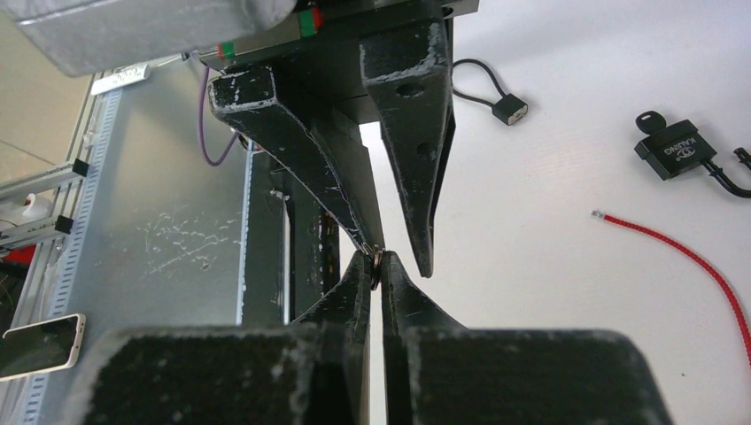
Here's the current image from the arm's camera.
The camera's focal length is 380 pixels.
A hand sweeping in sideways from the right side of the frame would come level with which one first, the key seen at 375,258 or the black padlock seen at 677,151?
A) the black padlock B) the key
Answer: A) the black padlock
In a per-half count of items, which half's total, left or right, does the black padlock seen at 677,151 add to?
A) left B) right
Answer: B) right
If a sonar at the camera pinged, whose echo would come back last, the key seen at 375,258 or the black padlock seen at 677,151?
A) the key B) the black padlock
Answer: B) the black padlock
